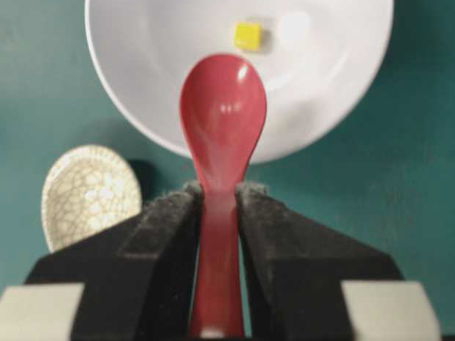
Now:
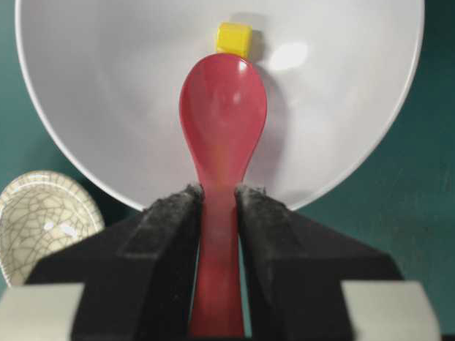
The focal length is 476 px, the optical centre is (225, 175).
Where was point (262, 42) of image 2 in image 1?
[271, 39]
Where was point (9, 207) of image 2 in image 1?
[58, 179]
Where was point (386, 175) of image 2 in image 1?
[375, 148]
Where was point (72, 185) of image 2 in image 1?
[113, 157]
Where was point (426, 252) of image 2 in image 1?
[414, 214]
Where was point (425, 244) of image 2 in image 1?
[412, 206]
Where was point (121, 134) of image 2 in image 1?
[160, 103]
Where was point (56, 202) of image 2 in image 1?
[97, 178]
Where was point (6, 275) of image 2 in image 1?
[50, 242]
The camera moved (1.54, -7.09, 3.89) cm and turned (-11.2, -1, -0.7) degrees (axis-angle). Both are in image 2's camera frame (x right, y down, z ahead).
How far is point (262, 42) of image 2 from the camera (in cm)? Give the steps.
In image 1: (271, 39)
Lens distortion: small
Without the rotation = (271, 39) rotated by (11.2, 1, 0.7) degrees = (286, -69)
Shift in y = -69 − 42 = -111 px
Pixels from centre = -69 − 175 = -244 px
Depth = (focal length × move down − pixels from centre × move ahead) / shift = (476 × (-7.09) − (-244) × 3.89) / (-111) = (-3374.84 − (-949.16)) / (-111) = -2425.68 / (-111) = 21.9 cm
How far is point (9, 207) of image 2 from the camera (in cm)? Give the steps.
In image 1: (58, 179)
Lens distortion: small
Without the rotation = (58, 179) rotated by (11.2, 1, 0.7) degrees = (65, 83)
Shift in y = 83 − 207 = -124 px
Pixels from centre = 83 − 175 = -92 px
Depth = (focal length × move down − pixels from centre × move ahead) / shift = (476 × (-7.09) − (-92) × 3.89) / (-124) = (-3374.84 − (-357.88)) / (-124) = -3016.96 / (-124) = 24.3 cm
